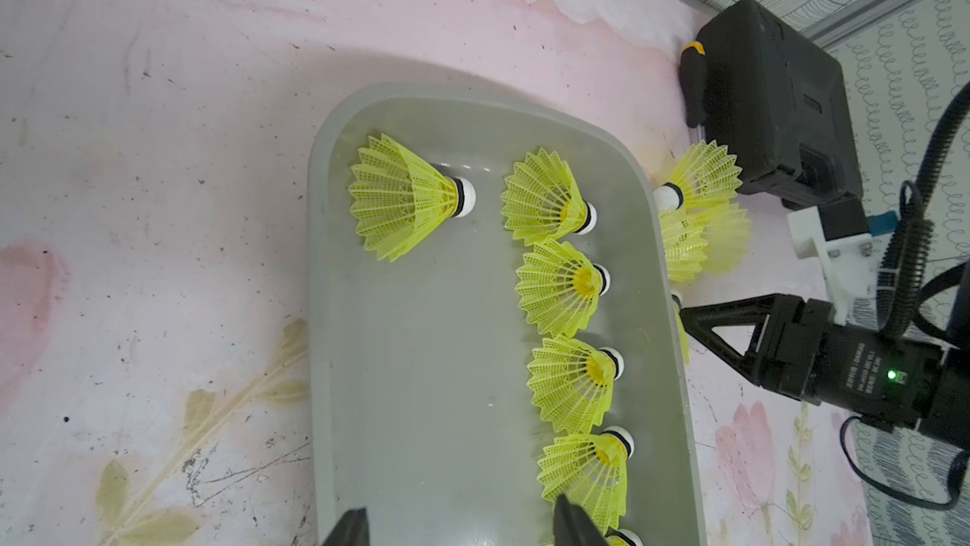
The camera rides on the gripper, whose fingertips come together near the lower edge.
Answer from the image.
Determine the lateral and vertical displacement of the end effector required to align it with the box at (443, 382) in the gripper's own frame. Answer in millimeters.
The gripper should go 13 mm left and 89 mm down.
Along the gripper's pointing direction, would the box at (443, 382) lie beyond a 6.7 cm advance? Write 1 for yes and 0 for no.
1
